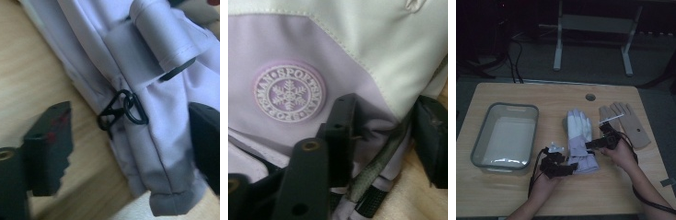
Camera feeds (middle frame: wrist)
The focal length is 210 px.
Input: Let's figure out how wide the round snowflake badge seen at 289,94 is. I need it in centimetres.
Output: around 4 centimetres
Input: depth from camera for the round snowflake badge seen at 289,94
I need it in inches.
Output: around 4 inches
